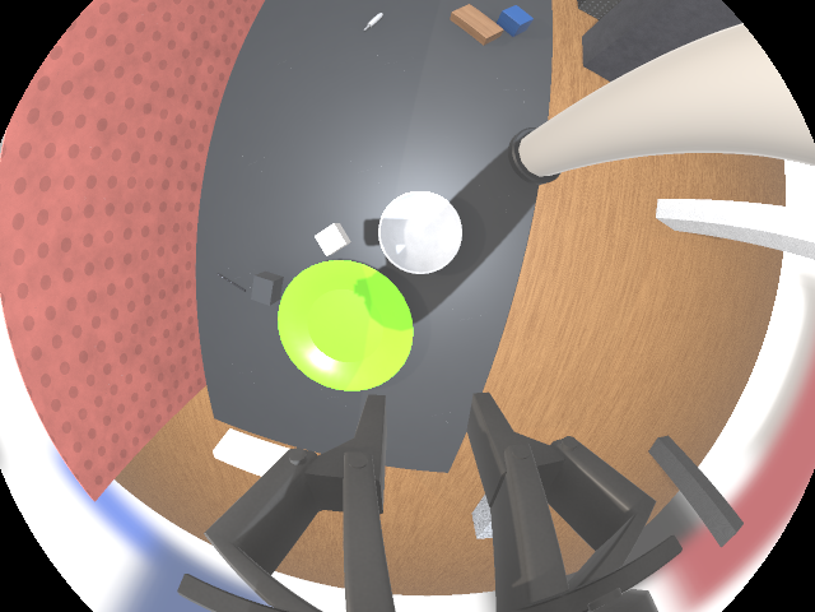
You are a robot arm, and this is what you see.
Input: The cube near (333, 239): how do the jaws need to move on all three axes to get there? I need it in centimetres.
Output: 10.2 left; 4.0 up; 29.6 forward
Input: After going 70 centimetres forward, am I still short of the bowl near (419, 232)?
Output: No.
Input: how far do the fingers have to go forward to get to the plate near (345, 325)
I need it in centimetres. Number only.
Output: 32.2
Input: Which way, and how far, should the hand shift sideways to be centered on point (404, 389)? I need it in centimetres.
Output: 0.5 left
Input: How far should the fingers shift up or down, in the wrist frame, to be in line with the bowl near (419, 232)? I need it in centimetres.
Output: 4.5 up
Input: Is 20 centimetres more than the distance from the fingertips to the block near (266, 287)?
Output: No.
Input: Left or right of the claw is the plate near (345, 325)?
Output: left
Input: Need depth of point (345, 338) from the camera. I need it in centimetres. Number only.
Output: 42.9
